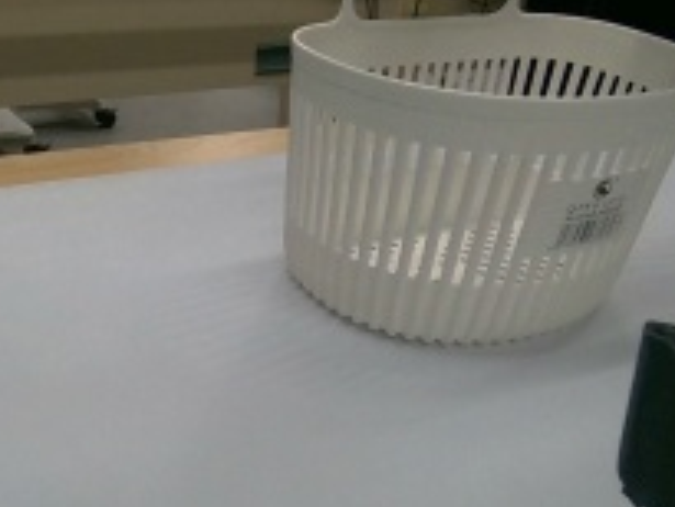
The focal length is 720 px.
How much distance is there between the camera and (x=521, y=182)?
0.830 ft

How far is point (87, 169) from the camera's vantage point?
44.8 cm

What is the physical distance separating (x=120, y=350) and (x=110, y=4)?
125.3 cm

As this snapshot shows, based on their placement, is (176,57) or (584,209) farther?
(176,57)

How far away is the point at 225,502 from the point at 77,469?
4.7cm

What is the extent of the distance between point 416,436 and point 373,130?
104mm

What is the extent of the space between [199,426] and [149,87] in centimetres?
135.5

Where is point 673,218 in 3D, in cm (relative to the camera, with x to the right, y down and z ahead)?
(17.9, -1.7, 42.8)

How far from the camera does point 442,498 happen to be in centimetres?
22.0

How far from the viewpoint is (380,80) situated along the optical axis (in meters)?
0.243

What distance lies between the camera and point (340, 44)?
12.24 inches

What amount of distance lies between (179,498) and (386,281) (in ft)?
0.378

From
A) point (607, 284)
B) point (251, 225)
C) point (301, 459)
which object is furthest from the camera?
point (251, 225)

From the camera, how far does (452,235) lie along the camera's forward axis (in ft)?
0.864

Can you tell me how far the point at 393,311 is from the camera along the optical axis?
0.282 metres

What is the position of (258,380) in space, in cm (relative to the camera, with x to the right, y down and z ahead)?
(-2.9, 4.6, 25.6)

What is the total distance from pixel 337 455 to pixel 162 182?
0.221m

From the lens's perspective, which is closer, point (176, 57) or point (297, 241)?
point (297, 241)

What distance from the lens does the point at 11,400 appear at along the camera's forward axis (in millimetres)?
228

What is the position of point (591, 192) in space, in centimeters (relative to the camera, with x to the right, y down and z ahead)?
(8.4, -2.0, 26.4)

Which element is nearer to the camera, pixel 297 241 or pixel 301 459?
pixel 301 459

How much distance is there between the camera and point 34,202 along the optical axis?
358 millimetres

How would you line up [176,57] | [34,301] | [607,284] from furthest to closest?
[176,57] → [607,284] → [34,301]
